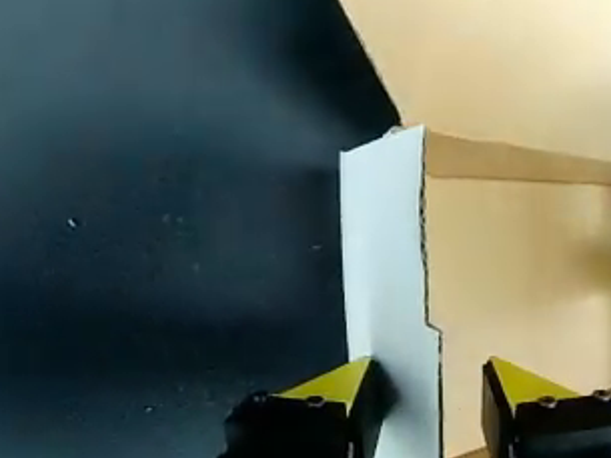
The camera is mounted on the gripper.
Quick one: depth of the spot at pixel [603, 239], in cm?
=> approximately 20.6 cm
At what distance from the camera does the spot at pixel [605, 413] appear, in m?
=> approximately 0.063 m
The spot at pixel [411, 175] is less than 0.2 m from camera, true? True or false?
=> true
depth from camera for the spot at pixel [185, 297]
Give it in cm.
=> approximately 15.7 cm
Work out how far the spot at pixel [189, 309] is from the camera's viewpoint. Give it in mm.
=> approximately 157 mm
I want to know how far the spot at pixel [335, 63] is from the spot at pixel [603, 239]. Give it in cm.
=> approximately 18.6 cm
